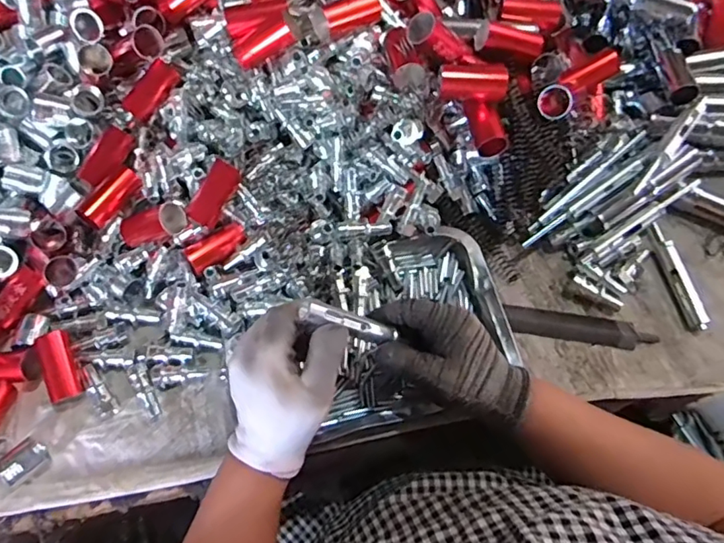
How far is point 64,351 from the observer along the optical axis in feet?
1.55

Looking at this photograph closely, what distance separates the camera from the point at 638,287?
1.808 feet

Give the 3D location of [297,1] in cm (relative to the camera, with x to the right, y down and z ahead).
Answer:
(-6.6, -27.2, 52.9)

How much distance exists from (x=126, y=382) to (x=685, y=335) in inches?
21.18

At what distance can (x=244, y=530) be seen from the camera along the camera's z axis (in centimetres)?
39.7

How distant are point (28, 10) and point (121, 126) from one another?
0.17m

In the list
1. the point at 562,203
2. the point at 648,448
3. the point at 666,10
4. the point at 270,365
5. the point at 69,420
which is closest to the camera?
the point at 270,365

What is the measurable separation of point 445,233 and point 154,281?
0.29m

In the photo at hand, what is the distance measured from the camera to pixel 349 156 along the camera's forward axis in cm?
50.7

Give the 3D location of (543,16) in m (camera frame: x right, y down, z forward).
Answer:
(0.195, -0.276, 0.587)

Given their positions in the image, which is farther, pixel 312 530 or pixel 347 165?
pixel 312 530

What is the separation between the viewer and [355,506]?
53.1 centimetres

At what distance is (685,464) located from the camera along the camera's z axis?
1.362ft

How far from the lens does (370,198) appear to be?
1.680 feet

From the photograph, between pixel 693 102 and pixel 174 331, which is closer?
pixel 174 331

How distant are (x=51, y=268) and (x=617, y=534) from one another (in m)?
0.48

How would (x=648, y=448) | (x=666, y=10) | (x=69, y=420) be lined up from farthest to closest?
(x=666, y=10) → (x=69, y=420) → (x=648, y=448)

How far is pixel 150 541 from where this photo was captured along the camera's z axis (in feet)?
2.43

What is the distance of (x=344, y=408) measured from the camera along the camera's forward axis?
0.48 metres

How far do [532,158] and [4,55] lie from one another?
1.850 feet

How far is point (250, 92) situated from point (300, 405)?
1.019 ft

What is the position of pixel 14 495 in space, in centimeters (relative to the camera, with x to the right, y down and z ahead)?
(-29.8, 19.3, 43.3)
